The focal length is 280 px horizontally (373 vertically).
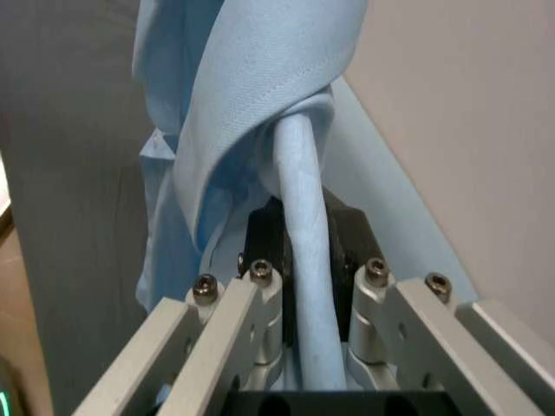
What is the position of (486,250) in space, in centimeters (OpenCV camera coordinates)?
(47.5, 7.2, 62.9)

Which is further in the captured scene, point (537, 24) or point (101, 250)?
point (101, 250)

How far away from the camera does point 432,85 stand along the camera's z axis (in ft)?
2.14

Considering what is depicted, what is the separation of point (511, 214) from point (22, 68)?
119.9 centimetres

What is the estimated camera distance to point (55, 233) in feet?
2.04

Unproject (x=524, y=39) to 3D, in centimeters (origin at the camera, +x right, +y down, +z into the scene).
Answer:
(46.5, -23.6, 52.3)

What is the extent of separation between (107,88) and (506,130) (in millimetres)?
1012

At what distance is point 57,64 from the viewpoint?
78.9cm

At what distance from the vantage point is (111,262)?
2.121 feet

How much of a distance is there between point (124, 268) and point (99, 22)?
67.0 cm

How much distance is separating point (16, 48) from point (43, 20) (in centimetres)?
12.5

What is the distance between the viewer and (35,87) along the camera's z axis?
0.73 meters

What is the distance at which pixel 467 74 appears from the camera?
597mm

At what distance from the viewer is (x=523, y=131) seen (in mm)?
546

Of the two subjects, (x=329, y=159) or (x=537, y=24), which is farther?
(x=329, y=159)

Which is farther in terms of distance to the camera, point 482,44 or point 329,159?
point 329,159

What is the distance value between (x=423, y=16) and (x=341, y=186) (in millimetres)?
346

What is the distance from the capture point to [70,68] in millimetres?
802

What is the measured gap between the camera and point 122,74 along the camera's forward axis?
88.5 centimetres

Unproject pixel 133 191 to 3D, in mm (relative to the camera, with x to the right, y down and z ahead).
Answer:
(-367, -32, 734)

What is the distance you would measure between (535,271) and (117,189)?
0.95 meters
